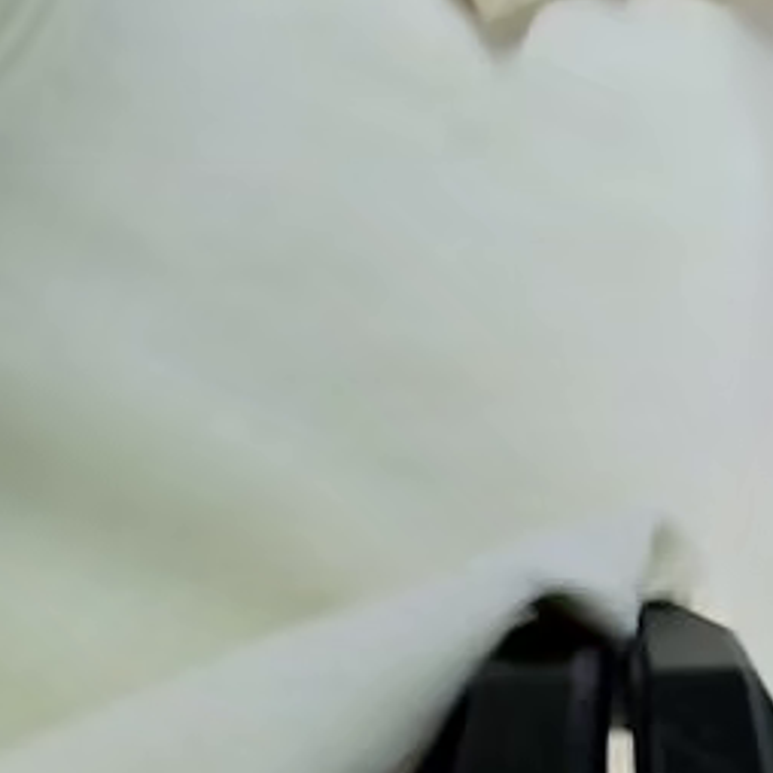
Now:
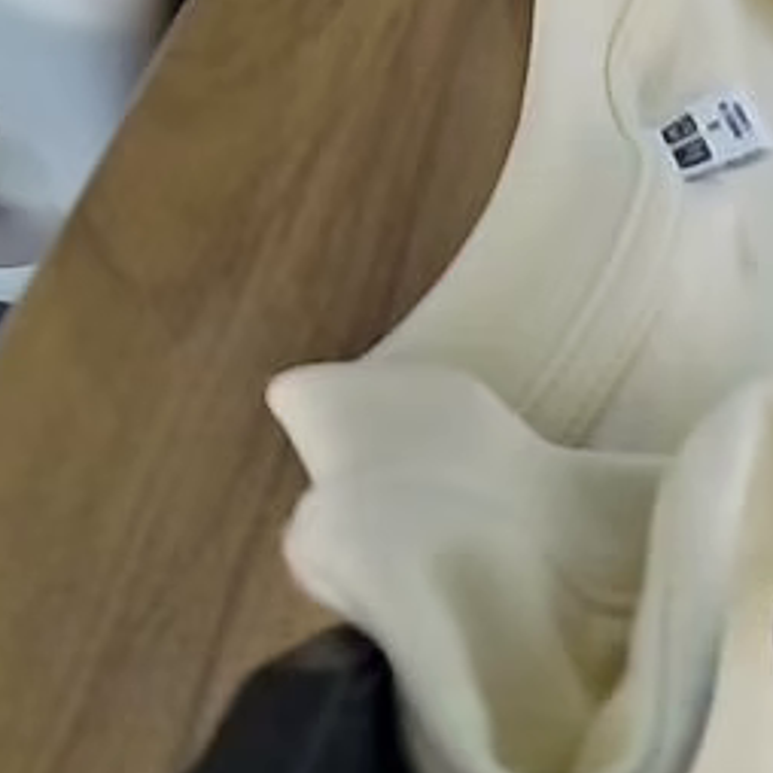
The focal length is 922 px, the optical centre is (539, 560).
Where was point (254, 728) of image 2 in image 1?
on the gripper
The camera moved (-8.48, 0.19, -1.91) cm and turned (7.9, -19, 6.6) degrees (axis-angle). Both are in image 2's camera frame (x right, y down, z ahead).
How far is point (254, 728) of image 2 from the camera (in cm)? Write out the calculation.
Same point in image 1: it moves with the camera, so can't triangulate
Depth by eye ~ 7.1 cm
